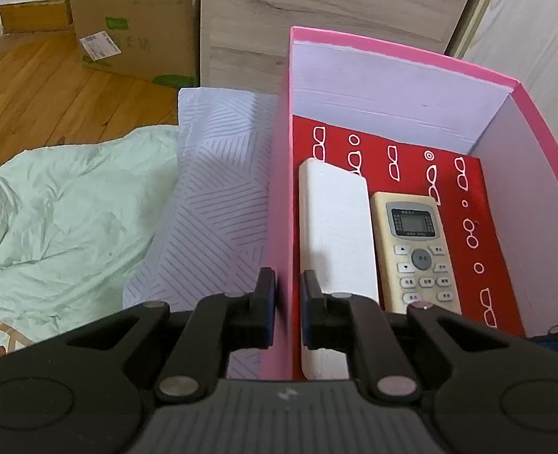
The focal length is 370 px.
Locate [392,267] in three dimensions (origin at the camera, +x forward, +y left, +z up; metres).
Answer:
(0.240, -0.075, -0.028)

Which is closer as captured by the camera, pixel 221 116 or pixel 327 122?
pixel 327 122

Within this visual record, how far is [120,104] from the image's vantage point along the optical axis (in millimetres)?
796

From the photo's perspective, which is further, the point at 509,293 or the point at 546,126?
the point at 509,293

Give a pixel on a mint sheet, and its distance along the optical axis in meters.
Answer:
(32, 223), 0.562 meters

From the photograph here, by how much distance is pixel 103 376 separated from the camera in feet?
0.191

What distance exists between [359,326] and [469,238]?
0.244 meters

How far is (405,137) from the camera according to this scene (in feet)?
1.037

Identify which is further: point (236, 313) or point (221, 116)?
point (221, 116)

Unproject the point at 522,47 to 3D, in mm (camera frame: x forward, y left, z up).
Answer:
(505, -438, 310)

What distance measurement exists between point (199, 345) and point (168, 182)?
2.066 ft

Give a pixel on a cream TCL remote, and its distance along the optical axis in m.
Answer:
(418, 250), 0.249 m

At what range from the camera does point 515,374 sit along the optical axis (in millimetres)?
55

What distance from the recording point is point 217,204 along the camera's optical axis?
0.278 meters

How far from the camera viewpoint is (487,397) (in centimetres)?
5.1

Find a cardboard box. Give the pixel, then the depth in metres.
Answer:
[132, 29], 0.695 metres

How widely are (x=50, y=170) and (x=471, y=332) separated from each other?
0.736m

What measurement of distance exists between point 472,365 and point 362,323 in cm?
3.1

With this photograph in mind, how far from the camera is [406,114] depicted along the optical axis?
29.7 cm

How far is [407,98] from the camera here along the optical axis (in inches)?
11.14

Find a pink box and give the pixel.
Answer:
[386,46]
